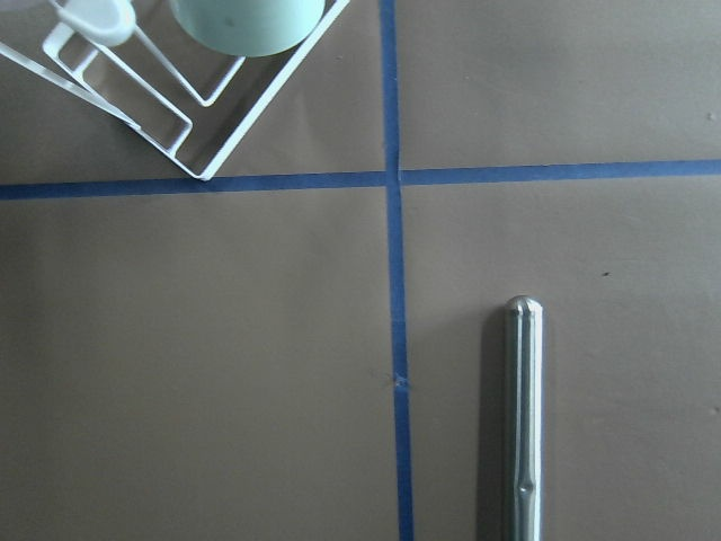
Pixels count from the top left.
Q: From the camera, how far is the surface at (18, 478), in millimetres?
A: Maybe 350 millimetres.
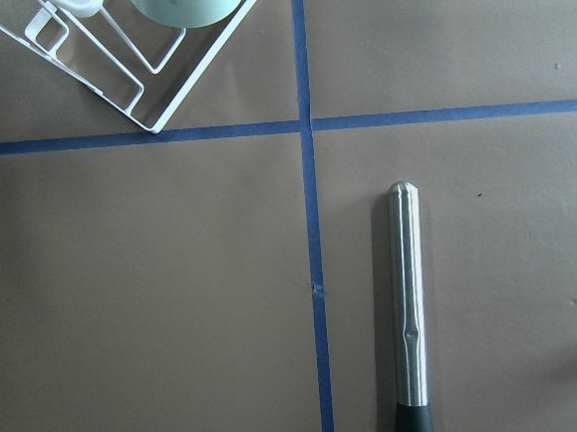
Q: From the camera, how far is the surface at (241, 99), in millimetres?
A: Maybe 378 millimetres.
